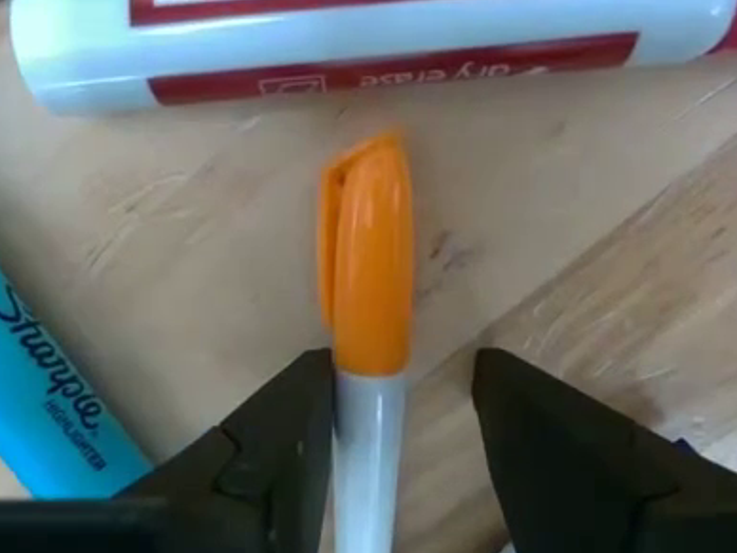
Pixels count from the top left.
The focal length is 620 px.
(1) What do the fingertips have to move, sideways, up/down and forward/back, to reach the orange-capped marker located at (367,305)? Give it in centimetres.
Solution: Left 0.8cm, then up 2.0cm, then back 1.3cm.
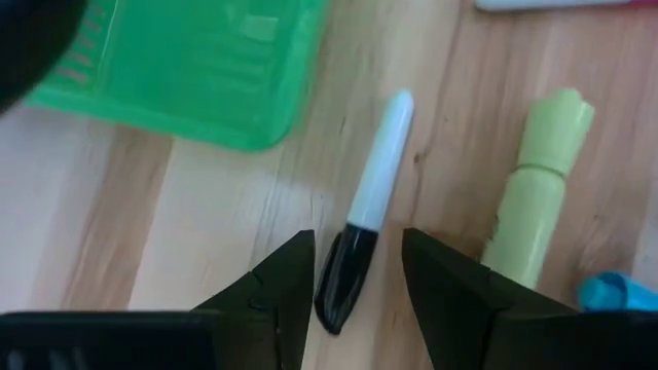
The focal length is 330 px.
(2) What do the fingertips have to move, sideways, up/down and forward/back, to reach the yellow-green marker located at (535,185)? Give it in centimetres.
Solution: Right 5.4cm, then up 2.1cm, then forward 0.2cm.
